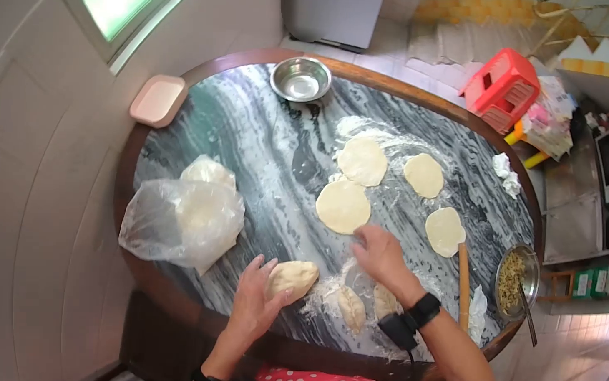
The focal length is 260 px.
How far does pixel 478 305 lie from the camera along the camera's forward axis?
1.651ft

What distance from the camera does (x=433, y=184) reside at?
60.3 cm

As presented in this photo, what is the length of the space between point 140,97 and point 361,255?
71.7 centimetres

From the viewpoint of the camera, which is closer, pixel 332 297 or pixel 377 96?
pixel 332 297

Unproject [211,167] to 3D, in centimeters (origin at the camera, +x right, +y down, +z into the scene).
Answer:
(-20.4, -4.9, 53.6)

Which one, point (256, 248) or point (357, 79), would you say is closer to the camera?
point (256, 248)

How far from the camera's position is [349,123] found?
640 mm

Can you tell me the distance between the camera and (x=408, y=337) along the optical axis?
1.047 ft

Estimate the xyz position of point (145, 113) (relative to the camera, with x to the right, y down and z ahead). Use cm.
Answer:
(-44.3, -21.2, 59.1)

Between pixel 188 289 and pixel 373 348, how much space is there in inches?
17.25

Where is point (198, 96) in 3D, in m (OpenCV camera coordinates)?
(-0.298, -0.264, 0.648)

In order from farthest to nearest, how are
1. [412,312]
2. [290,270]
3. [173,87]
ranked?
[173,87] > [290,270] > [412,312]

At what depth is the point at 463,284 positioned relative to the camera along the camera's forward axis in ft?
1.676

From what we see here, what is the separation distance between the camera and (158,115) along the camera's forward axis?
1.946 feet

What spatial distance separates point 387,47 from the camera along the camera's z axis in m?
1.800

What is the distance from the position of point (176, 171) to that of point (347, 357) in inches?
23.56

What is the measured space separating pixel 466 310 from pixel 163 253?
0.670m

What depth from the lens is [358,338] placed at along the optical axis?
0.494 meters

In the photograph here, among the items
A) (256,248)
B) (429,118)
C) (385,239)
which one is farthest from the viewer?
(429,118)

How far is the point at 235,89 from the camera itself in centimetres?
65.5

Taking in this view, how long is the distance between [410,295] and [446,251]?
0.292 m

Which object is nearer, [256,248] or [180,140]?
[256,248]

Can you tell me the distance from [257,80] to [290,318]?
61.7cm
